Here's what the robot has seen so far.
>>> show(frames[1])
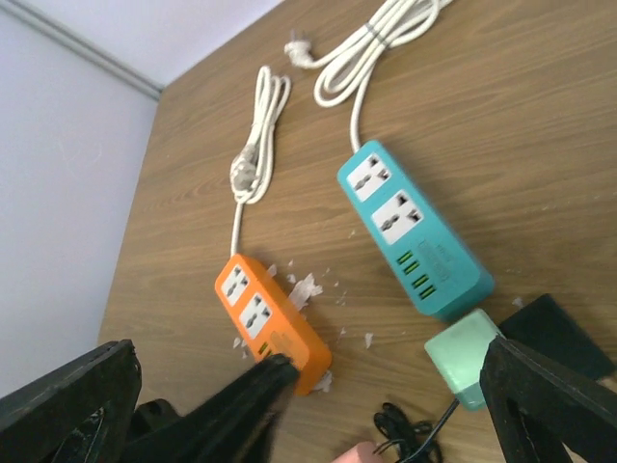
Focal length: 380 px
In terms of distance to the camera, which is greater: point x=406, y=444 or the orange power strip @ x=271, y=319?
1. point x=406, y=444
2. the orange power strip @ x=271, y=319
2
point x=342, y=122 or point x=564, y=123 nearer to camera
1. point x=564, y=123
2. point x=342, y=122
1
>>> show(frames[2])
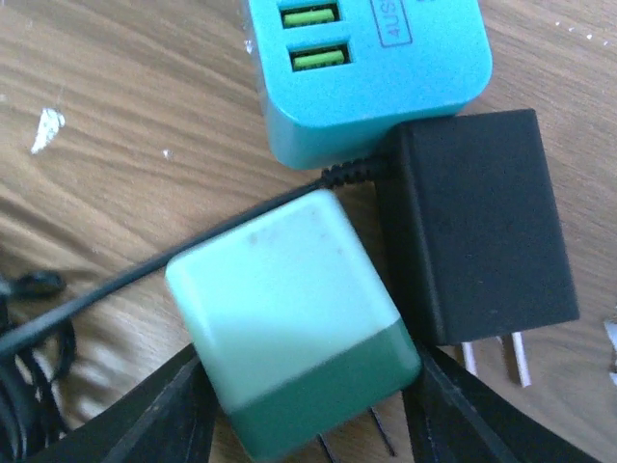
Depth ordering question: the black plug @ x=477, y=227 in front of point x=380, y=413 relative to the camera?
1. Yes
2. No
1
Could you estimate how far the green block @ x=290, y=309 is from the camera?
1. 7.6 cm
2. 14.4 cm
1
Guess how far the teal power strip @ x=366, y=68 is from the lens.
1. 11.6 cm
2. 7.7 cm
2
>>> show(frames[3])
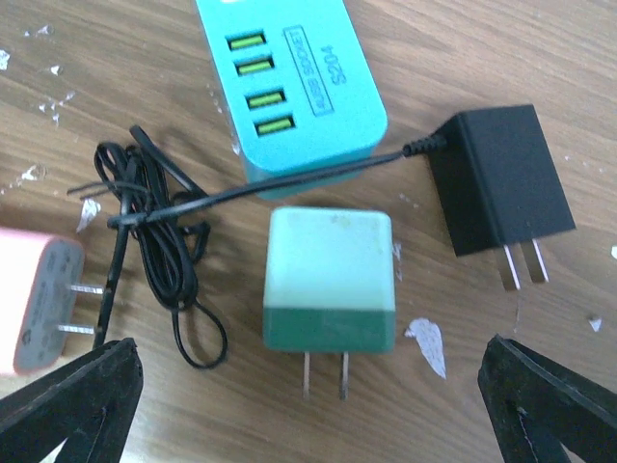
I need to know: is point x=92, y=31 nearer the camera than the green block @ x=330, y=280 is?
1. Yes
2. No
2
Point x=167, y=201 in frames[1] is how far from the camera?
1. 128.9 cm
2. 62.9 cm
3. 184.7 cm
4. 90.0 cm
2
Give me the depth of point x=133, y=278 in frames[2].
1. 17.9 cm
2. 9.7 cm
2
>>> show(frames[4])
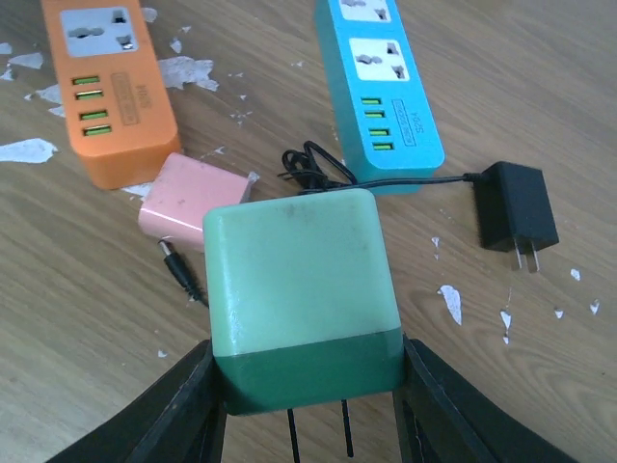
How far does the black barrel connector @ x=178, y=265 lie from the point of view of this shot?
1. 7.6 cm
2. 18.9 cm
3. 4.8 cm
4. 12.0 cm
2
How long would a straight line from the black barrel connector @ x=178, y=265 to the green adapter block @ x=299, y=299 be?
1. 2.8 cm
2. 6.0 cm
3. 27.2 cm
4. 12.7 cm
4
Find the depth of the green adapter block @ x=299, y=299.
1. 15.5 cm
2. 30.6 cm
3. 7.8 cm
3
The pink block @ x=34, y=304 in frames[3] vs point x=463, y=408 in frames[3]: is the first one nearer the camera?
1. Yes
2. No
1
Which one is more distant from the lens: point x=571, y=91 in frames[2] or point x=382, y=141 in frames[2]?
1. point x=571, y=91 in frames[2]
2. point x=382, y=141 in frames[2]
1
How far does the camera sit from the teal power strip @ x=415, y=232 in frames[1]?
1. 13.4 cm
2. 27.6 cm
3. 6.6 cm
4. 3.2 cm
2
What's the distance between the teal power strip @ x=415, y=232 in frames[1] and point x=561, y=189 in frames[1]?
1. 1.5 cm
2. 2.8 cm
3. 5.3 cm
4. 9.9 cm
4
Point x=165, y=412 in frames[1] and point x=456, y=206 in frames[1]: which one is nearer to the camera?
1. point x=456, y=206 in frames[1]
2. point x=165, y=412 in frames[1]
2
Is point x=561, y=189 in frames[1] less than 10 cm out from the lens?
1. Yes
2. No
2
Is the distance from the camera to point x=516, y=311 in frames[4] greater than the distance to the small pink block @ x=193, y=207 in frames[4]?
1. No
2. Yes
2
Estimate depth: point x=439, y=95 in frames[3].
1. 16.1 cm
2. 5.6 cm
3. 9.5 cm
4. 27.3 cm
1
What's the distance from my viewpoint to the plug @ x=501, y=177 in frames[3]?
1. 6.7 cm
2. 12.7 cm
2
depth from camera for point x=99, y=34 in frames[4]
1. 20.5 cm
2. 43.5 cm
1
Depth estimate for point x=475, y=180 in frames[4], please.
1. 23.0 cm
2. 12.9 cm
1
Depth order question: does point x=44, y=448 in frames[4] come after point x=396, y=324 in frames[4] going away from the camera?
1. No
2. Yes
2
